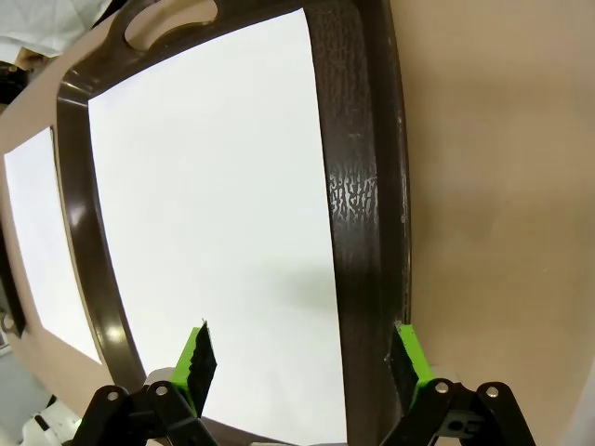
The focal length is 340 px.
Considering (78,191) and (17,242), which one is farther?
(17,242)

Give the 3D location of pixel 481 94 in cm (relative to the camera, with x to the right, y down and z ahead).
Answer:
(8.6, -6.5, 13.3)

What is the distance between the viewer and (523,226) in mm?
136

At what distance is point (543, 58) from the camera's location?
0.372 feet

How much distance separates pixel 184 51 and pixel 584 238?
256 mm

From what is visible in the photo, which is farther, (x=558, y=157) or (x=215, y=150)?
(x=215, y=150)

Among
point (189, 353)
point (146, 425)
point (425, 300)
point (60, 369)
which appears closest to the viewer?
point (146, 425)

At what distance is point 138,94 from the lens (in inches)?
8.39

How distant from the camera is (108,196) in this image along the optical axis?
253 millimetres

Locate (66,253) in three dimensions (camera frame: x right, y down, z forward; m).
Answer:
(-0.272, 0.025, 0.327)

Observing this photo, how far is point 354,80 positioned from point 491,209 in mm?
91

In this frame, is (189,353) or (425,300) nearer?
(189,353)

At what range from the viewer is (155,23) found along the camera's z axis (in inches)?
7.50

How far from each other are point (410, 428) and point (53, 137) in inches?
15.98

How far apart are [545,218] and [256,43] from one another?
17.8 cm

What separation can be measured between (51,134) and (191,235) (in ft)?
0.808

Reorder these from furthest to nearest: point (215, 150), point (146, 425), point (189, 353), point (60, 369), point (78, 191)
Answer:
1. point (60, 369)
2. point (78, 191)
3. point (215, 150)
4. point (189, 353)
5. point (146, 425)

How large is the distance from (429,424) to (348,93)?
0.144m

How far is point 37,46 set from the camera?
354 mm

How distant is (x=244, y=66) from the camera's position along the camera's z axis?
173 mm

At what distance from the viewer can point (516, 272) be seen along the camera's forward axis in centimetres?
14.3

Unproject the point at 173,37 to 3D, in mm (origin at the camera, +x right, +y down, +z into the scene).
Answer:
(-85, -131, 188)

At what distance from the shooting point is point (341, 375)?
195 millimetres
